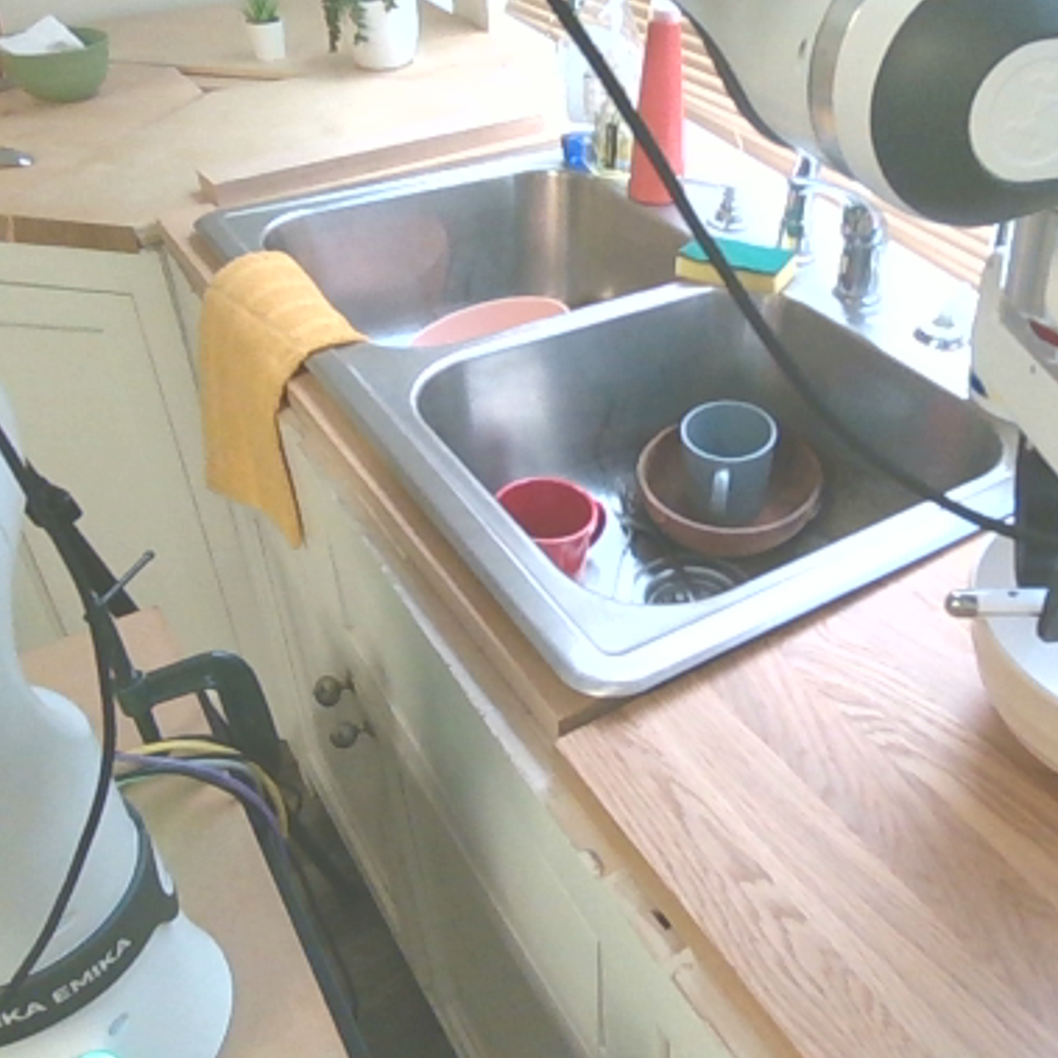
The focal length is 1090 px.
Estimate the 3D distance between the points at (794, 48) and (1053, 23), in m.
0.10
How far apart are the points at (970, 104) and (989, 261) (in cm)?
21.2
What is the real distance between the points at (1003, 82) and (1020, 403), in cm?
21.2
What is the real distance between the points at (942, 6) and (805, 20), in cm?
6.9
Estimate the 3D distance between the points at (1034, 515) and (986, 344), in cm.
8.9
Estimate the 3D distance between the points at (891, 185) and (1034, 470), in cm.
21.5
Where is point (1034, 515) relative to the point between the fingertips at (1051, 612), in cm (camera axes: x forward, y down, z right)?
-1.0, -5.0, -1.2
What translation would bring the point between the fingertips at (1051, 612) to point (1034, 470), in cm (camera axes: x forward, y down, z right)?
-2.4, -7.2, -1.7
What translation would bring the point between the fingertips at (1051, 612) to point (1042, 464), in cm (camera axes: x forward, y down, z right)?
-2.6, -7.4, -1.4
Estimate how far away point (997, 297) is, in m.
0.54
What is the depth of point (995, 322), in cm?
54.2
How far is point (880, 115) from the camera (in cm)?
35.2
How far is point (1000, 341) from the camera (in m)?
0.54
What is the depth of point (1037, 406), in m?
0.50
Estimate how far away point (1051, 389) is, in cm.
48.7
